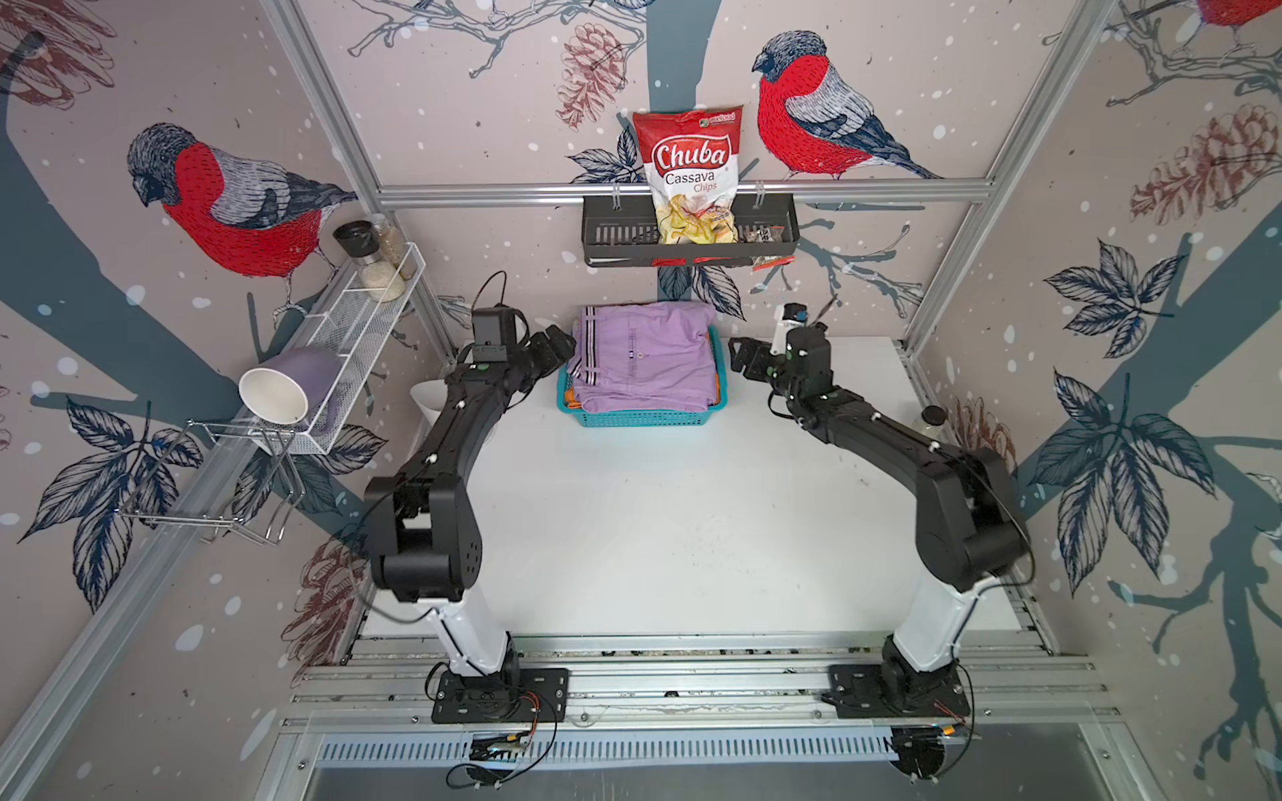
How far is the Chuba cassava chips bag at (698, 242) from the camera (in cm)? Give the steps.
Actual size ≈ 13.9 cm
Opposite edges: (661, 242), (736, 241)
Apparent size = √((736 - 661)² + (242 - 241)²) = 75 px
Focal length ≈ 490 px
Depth = focal length × actual size / apparent size = 490 × 13.9 / 75 = 90.8 cm
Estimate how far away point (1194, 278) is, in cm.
61.2
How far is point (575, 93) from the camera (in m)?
0.848
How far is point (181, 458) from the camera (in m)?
0.597
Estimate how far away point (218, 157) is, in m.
0.647
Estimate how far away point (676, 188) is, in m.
0.844
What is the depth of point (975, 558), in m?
0.492
